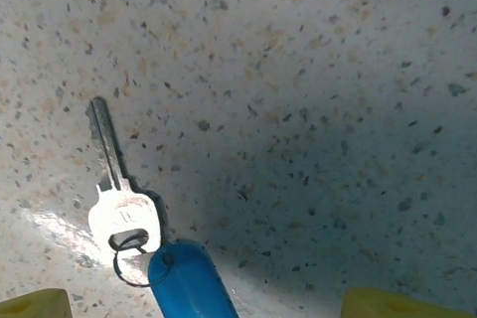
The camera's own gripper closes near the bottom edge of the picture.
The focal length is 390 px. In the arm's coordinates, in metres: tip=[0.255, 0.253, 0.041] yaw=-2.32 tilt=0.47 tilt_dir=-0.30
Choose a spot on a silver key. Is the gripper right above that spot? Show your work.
Silver key: at (123, 214)
Going straight down, the gripper lands at: (223, 271)
Gap right in the picture ≈ -0.033 m
Gap up in the picture ≈ 0.017 m
Picture right, in the arm's axes = (cos(yaw), sin(yaw)) = (cos(-2.32), sin(-2.32)) = (-0.681, -0.732)
Picture up, in the arm's axes = (-sin(yaw), cos(yaw)) = (0.732, -0.681)
Move = gap right × picture right + gap up × picture up = -0.033 × (-0.681, -0.732) + 0.017 × (0.732, -0.681) = (0.035, 0.013) m
Target = tip + move = (0.255, 0.253) + (0.035, 0.013) = (0.290, 0.266) m
Length of the move = √(0.035² + 0.013²) = 0.037 m
Lined up (within 0.02 m)? 0.037 ≥ 0.02, so no
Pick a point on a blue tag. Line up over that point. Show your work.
Blue tag: at (196, 306)
Going straight down, the gripper lands at: (223, 271)
Gap right in the picture ≈ -0.008 m
Gap up in the picture ≈ -0.010 m
Picture right, in the arm's axes = (cos(yaw), sin(yaw)) = (cos(-2.32), sin(-2.32)) = (-0.681, -0.732)
Picture up, in the arm's axes = (-sin(yaw), cos(yaw)) = (0.732, -0.681)
Move = gap right × picture right + gap up × picture up = -0.008 × (-0.681, -0.732) + (-0.010) × (0.732, -0.681) = (-0.002, 0.013) m
Target = tip + move = (0.255, 0.253) + (-0.002, 0.013) = (0.253, 0.266) m
Length of the move = √((-0.002)² + 0.013²) = 0.013 m
Lined up to begin with (within 0.02 m)? 0.013 < 0.02, so yes
